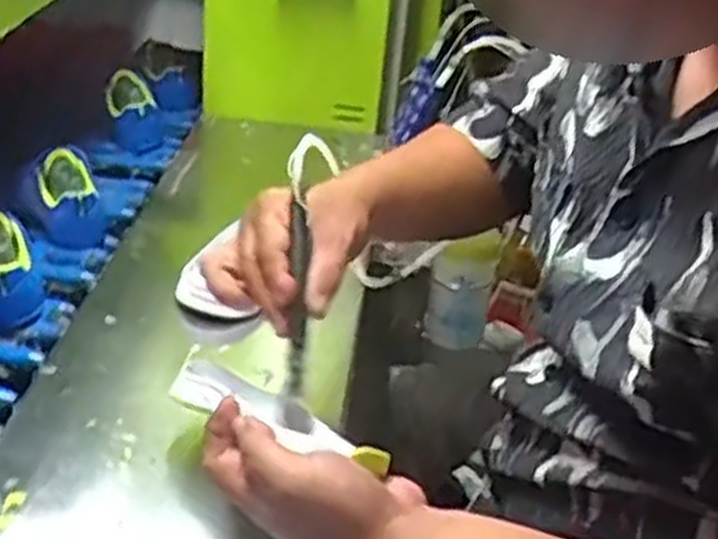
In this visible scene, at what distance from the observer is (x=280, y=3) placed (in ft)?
3.729

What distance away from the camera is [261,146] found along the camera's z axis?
104.4 centimetres

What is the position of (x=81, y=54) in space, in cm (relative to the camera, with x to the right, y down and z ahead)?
(-35.1, -27.3, 119.2)

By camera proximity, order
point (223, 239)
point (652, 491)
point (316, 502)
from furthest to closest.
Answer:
point (223, 239)
point (652, 491)
point (316, 502)

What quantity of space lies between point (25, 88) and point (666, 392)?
0.874m

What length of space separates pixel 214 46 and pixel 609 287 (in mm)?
752

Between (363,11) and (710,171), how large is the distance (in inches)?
26.80

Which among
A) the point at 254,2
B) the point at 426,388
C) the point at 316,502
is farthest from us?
the point at 254,2

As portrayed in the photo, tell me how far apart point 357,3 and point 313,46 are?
0.075 m

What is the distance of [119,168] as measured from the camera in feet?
3.927

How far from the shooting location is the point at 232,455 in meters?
0.563

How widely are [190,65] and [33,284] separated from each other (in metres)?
0.469

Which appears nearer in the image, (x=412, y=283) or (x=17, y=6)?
(x=412, y=283)

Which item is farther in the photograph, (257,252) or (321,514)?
(257,252)

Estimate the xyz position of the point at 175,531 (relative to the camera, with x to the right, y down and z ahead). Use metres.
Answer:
(-0.118, 0.168, 0.622)

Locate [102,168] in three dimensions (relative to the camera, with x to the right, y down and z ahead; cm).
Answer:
(-32.4, -12.7, 119.4)

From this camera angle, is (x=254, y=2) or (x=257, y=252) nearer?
(x=257, y=252)

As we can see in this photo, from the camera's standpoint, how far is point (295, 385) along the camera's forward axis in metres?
0.631

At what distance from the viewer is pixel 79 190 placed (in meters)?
0.960

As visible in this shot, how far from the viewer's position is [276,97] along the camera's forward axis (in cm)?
124.3

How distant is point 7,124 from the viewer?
1126mm

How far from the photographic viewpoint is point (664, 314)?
516 mm

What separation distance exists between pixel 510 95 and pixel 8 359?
1.605 ft
